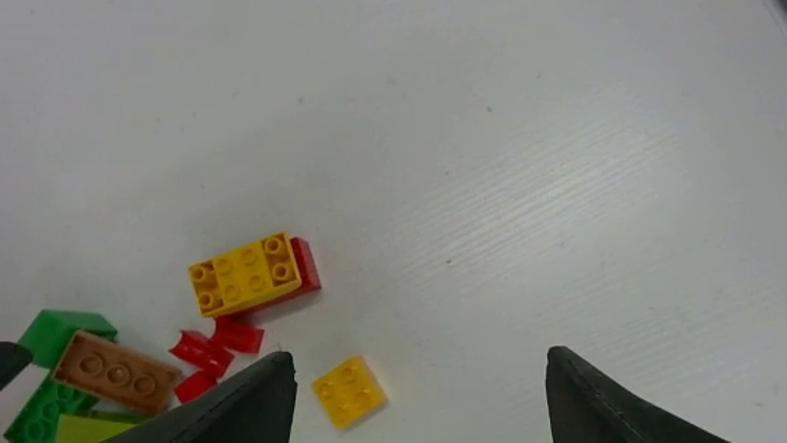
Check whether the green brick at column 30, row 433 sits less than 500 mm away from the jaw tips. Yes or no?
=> Yes
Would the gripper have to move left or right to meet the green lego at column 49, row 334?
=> I'd say left.
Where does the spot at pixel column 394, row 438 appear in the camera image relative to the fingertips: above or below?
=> In the camera image, the spot at pixel column 394, row 438 is below the fingertips.
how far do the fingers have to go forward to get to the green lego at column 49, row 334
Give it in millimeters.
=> About 118 mm, forward only.
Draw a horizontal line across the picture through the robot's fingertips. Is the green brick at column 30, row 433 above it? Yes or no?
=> No.
